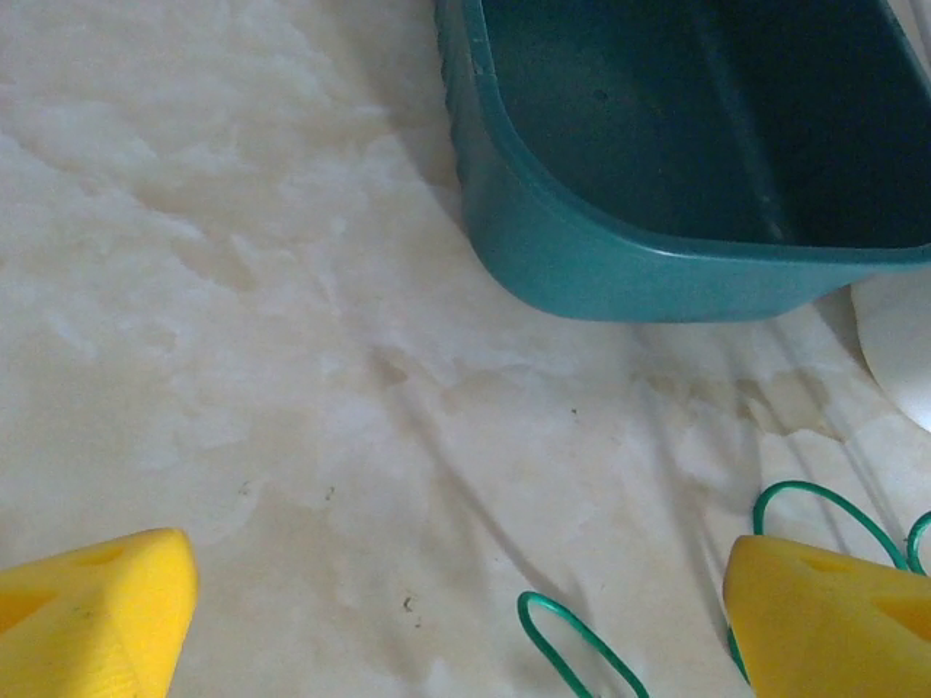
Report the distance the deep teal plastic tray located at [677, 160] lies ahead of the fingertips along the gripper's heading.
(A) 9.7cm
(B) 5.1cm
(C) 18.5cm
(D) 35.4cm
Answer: C
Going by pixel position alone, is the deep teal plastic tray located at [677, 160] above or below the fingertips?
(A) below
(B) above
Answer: B
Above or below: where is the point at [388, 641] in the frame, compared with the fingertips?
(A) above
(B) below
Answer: B
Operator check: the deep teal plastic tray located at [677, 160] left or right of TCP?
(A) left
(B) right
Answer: B
